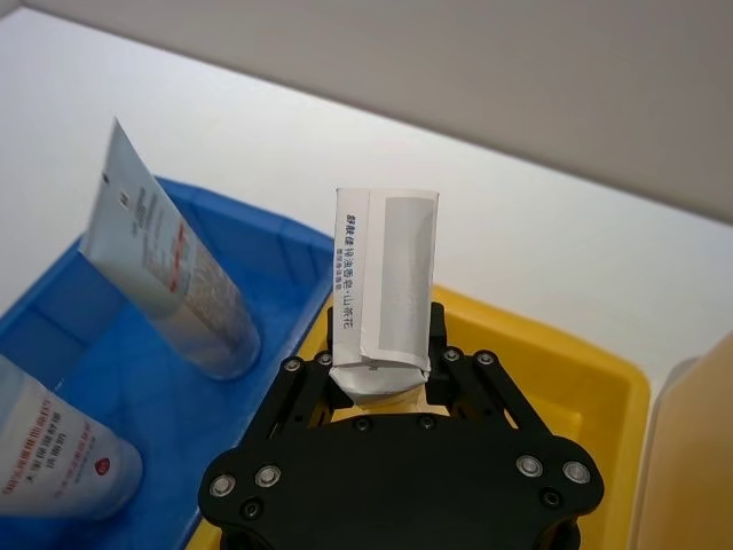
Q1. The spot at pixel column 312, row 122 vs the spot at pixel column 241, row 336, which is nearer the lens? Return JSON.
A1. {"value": "spot at pixel column 241, row 336"}

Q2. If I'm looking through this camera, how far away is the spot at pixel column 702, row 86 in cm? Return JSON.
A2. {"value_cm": 29.2}

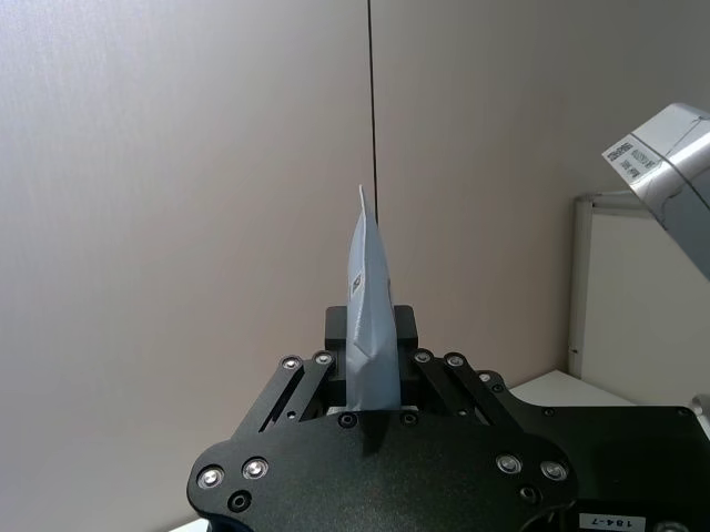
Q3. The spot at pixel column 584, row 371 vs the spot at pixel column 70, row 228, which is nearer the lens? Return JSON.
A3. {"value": "spot at pixel column 70, row 228"}

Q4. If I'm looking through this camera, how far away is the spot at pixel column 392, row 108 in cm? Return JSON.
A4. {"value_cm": 53.8}

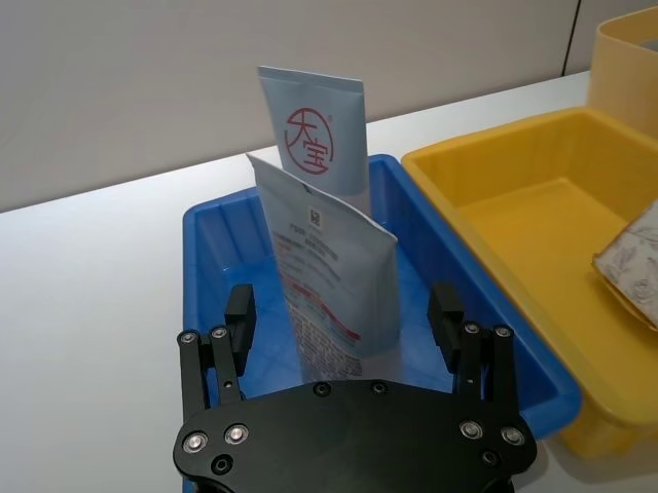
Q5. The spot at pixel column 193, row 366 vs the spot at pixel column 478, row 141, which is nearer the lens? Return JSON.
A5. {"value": "spot at pixel column 193, row 366"}

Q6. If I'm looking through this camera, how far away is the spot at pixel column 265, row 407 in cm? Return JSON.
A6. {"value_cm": 11.5}

